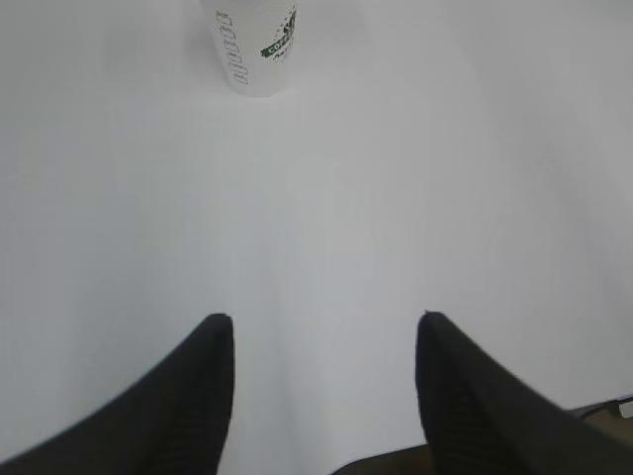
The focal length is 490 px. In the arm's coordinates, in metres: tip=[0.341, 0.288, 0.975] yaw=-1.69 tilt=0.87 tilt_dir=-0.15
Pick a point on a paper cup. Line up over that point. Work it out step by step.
Paper cup: at (255, 49)
Where the gripper would land: (308, 439)
Offset right in the picture ≈ -0.046 m
Offset up in the picture ≈ 0.270 m
Picture right, in the arm's axes = (cos(yaw), sin(yaw)) = (cos(-1.69), sin(-1.69)) = (-0.119, -0.993)
Picture up, in the arm's axes = (-sin(yaw), cos(yaw)) = (0.993, -0.119)
Move = offset right × picture right + offset up × picture up = -0.046 × (-0.119, -0.993) + 0.270 × (0.993, -0.119) = (0.274, 0.014) m
Target = tip + move = (0.341, 0.288) + (0.274, 0.014) = (0.615, 0.302) m
Distance to move = √(0.274² + 0.014²) = 0.274 m
Already lined up (within 0.02 m)? 0.274 ≥ 0.02, so no
